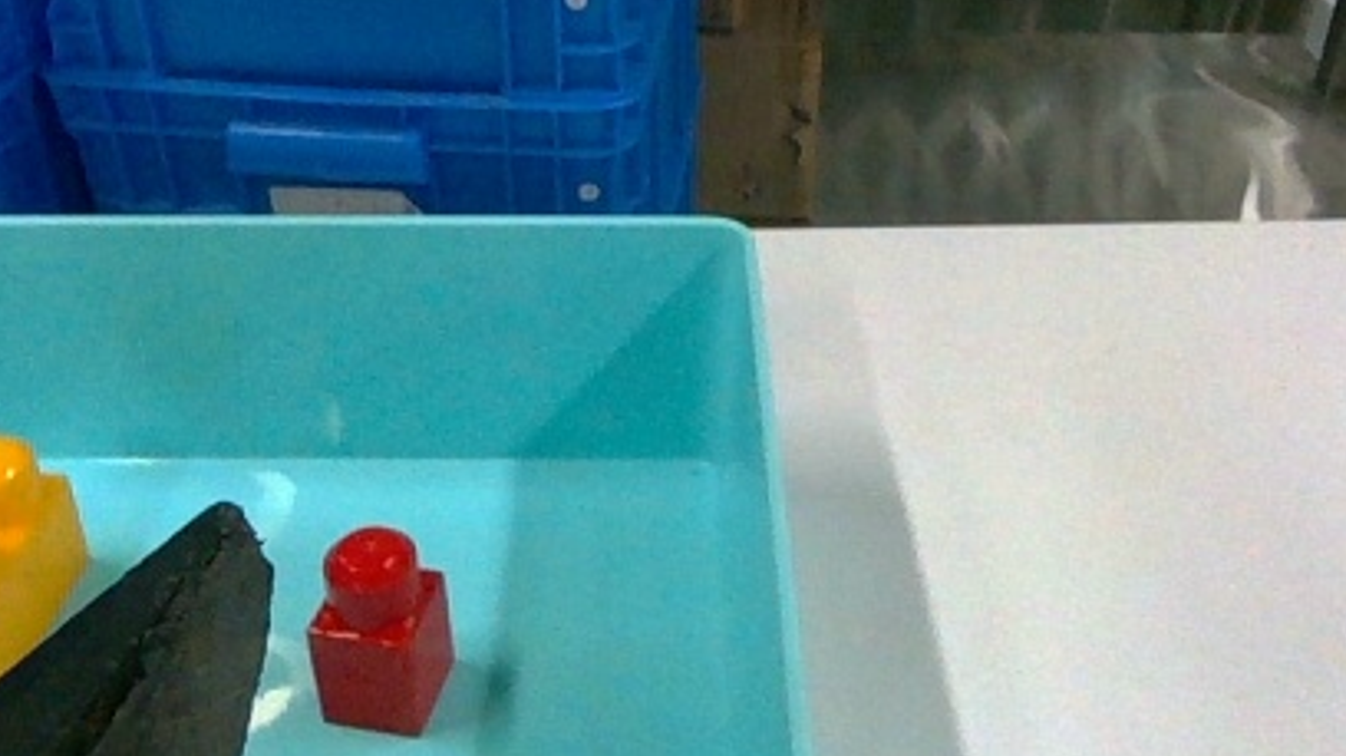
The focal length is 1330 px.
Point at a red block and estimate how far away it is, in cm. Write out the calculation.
Position in the image: (384, 632)
Opposite edges: (381, 529), (381, 727)
Size in the image = 727 − 529 = 198 px
Physical size ≈ 5.9 cm
Depth = focal length × physical size ÷ size in the image = 1330 × 5.9 ÷ 198 = 39.6 cm
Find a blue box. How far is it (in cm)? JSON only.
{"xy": [539, 394], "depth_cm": 47.8}
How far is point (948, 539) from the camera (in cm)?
46.3
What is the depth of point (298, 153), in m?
0.68
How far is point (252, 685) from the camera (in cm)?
9.5
